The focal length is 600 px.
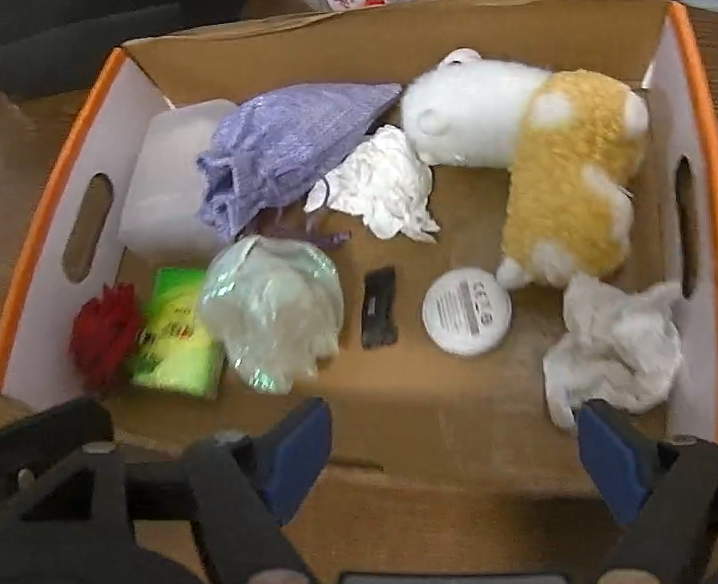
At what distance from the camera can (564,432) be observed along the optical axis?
0.785 feet

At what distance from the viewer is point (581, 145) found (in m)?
0.232

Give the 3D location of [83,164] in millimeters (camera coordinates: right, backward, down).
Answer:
(-162, -315, -71)

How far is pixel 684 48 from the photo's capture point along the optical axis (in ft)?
0.723

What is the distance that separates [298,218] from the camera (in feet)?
1.016

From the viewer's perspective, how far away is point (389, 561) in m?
0.242

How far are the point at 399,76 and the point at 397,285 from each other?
0.122 metres

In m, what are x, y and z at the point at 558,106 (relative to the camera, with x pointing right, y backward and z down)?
(0.084, -0.239, -0.080)

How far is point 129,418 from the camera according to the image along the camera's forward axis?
0.995 ft

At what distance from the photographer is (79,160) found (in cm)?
31.1

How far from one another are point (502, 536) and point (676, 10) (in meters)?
0.252

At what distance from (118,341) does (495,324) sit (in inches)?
7.27

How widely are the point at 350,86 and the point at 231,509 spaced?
0.274 meters

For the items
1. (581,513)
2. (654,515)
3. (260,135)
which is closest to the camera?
(654,515)

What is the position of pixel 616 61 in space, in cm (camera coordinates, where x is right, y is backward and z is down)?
(13.3, -27.8, -12.3)

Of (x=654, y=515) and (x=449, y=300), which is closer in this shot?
(x=654, y=515)

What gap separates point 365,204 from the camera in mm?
285

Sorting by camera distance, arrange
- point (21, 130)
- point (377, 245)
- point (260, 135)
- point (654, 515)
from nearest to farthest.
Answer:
point (654, 515), point (260, 135), point (377, 245), point (21, 130)

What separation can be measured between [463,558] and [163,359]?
169 millimetres

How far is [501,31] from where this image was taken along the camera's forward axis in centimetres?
27.6

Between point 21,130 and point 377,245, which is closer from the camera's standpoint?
point 377,245

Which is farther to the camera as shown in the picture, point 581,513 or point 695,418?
point 581,513

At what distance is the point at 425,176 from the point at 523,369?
10.5 centimetres
